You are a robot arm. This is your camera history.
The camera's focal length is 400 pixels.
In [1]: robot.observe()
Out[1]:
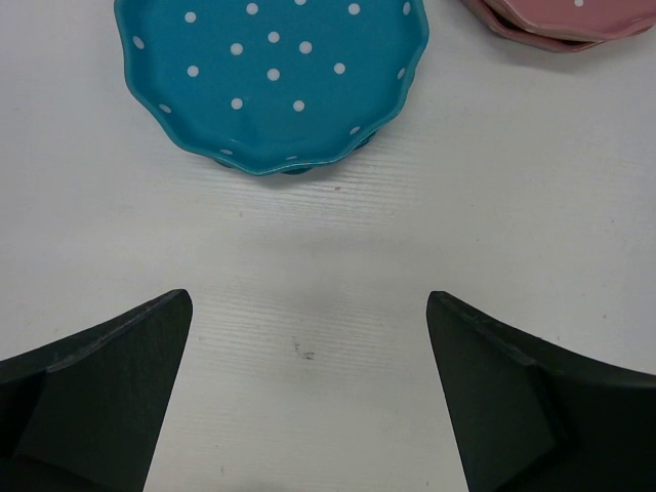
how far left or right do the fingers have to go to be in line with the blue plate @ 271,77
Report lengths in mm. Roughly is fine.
left by 30
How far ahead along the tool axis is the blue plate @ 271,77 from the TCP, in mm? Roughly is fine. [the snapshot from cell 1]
175
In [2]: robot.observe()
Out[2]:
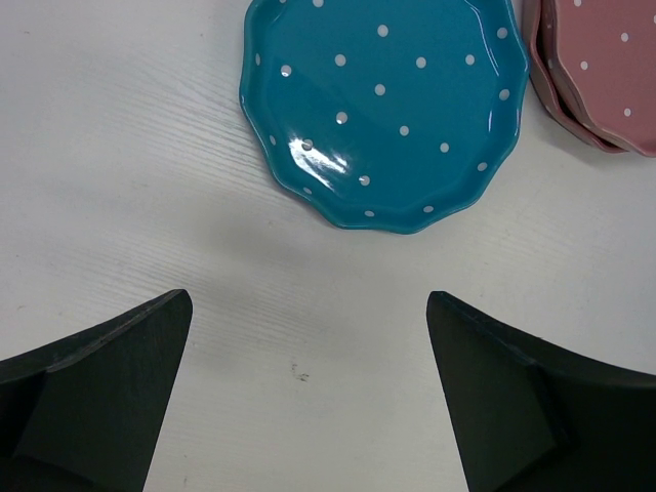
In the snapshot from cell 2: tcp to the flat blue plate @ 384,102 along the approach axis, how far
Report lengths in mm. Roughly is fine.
170
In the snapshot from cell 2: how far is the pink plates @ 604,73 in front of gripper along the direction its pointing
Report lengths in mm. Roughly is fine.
194
